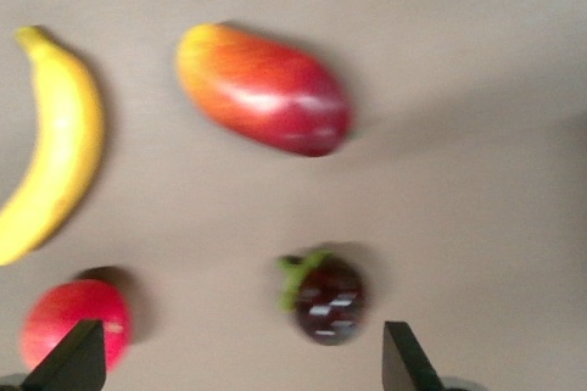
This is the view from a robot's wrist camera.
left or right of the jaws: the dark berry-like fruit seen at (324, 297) It's right for the dark berry-like fruit seen at (324, 297).
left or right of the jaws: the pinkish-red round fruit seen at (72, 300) It's left for the pinkish-red round fruit seen at (72, 300).
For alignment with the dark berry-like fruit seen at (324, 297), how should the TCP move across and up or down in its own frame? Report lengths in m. To line the gripper up with the dark berry-like fruit seen at (324, 297) in its own frame, it should move 0.045 meters right and 0.039 meters down.
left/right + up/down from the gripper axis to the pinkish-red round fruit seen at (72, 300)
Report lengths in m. The alignment correction needed for the pinkish-red round fruit seen at (72, 300) in the gripper's own frame is 0.139 meters left and 0.052 meters down.
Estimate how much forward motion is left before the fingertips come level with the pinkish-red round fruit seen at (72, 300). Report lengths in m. 0.179 meters forward.
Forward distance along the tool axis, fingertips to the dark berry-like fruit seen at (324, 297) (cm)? Approximately 15.1 centimeters.
